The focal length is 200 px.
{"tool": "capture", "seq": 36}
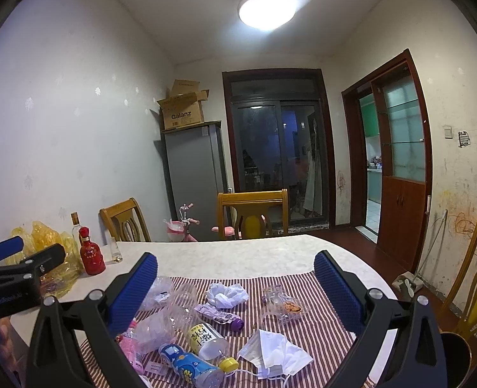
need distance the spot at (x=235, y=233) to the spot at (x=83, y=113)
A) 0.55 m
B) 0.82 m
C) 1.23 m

C)

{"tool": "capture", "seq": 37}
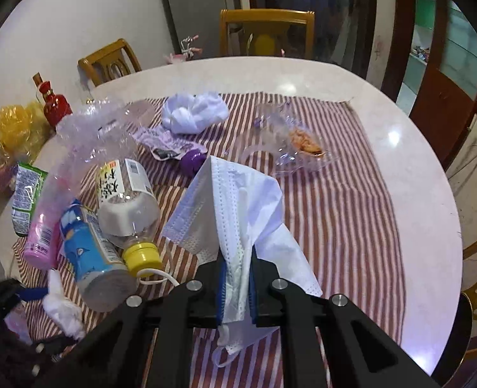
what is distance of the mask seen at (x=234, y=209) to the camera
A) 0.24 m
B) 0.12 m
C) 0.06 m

B)

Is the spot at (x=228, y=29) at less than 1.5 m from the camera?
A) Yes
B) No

A)

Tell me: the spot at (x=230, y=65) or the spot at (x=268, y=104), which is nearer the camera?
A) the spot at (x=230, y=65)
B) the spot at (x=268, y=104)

B)

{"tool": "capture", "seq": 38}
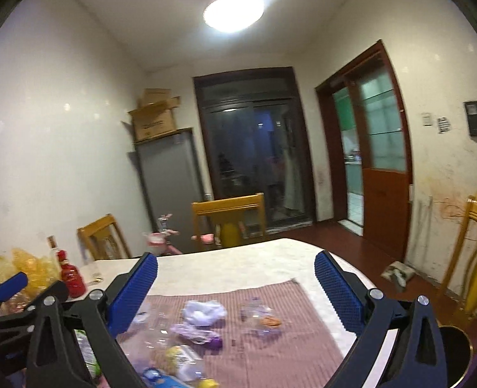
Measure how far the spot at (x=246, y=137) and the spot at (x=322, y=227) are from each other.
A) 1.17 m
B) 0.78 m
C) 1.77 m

C)

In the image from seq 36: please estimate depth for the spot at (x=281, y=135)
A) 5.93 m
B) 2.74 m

B)

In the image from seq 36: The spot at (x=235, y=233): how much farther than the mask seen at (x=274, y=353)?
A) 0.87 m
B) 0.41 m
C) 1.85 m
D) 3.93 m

A)

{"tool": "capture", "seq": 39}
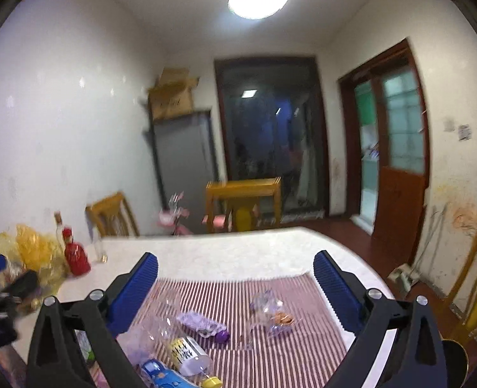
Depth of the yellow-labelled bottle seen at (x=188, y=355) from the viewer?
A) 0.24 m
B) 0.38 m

A)

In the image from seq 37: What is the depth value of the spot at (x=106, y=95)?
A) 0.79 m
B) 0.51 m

B)

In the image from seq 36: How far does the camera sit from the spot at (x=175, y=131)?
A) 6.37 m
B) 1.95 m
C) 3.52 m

B)

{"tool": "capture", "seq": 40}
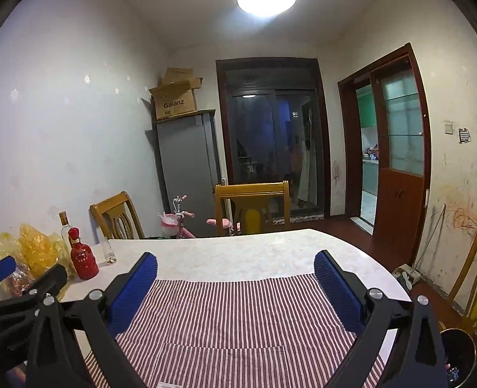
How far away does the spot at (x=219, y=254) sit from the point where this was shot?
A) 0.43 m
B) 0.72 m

B)

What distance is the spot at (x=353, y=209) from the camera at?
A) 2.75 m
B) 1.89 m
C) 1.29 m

A)

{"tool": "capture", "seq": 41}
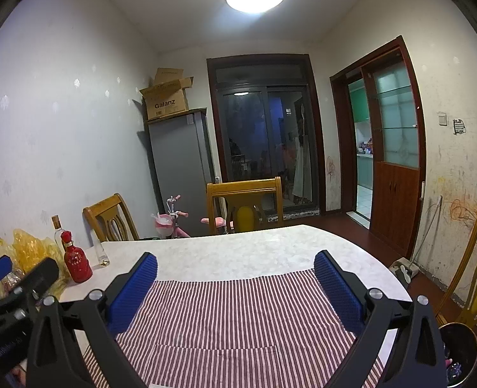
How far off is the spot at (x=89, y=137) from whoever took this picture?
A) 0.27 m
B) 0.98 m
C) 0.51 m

B)

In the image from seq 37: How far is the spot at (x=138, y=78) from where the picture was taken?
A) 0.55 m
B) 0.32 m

A)

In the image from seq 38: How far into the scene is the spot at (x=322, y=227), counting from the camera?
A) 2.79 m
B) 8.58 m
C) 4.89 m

A)

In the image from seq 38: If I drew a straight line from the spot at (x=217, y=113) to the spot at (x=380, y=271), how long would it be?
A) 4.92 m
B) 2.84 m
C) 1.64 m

B)

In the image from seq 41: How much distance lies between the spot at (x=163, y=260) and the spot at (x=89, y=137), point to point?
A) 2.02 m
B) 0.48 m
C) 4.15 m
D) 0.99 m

D)

